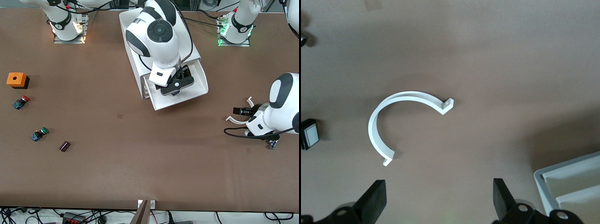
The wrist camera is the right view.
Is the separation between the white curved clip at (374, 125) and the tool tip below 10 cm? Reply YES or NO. NO
